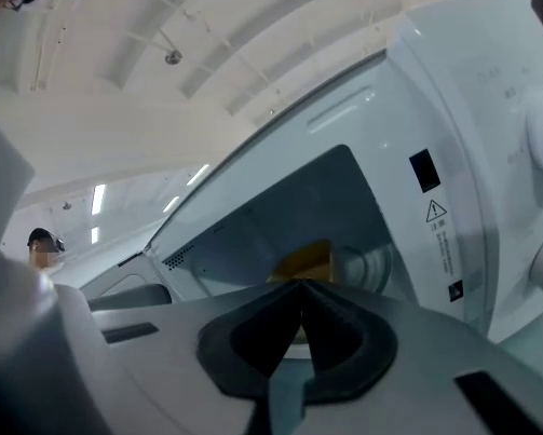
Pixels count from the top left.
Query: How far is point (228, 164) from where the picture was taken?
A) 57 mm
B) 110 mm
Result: B
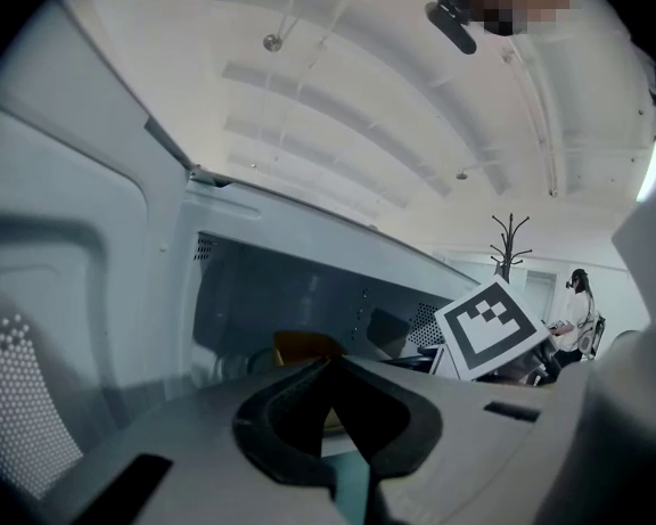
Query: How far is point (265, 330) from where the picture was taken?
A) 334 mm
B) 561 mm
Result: A
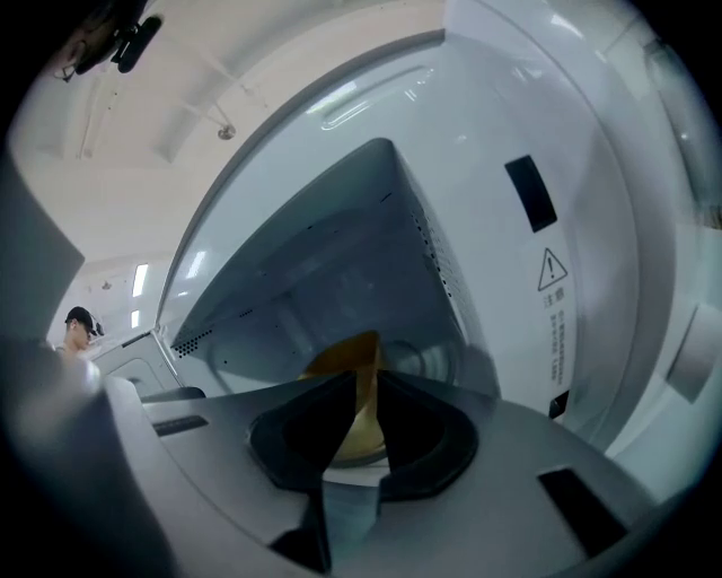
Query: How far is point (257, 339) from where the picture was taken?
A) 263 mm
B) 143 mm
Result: A
